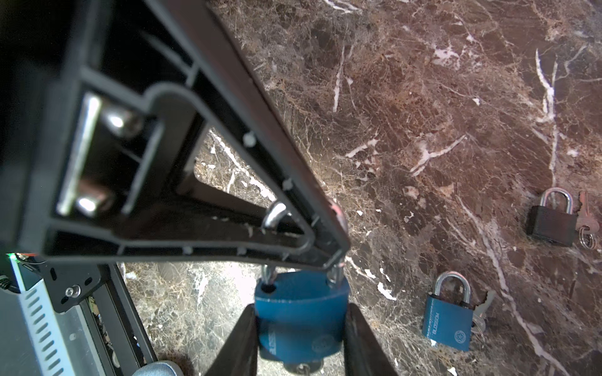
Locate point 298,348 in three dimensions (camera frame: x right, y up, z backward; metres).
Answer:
(0.000, -0.055, -0.081)

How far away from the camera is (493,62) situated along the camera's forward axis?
0.786ft

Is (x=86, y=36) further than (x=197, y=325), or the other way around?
(x=197, y=325)

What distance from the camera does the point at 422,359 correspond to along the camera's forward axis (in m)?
0.203

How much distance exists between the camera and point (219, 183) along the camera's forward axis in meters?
0.259

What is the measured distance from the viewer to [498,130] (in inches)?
8.95

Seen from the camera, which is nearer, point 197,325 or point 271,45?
point 197,325

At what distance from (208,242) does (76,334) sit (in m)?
0.335

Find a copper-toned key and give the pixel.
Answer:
[585, 213]

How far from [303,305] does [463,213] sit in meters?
0.220

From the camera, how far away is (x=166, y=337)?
0.238 meters

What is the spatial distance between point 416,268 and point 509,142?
161 mm

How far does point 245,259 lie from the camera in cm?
6.7

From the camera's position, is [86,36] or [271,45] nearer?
[86,36]

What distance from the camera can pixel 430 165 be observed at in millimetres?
230

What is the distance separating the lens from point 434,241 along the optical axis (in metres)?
0.218

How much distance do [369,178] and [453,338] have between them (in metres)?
0.159

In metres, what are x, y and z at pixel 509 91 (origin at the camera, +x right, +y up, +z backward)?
(0.233, 0.107, -0.232)
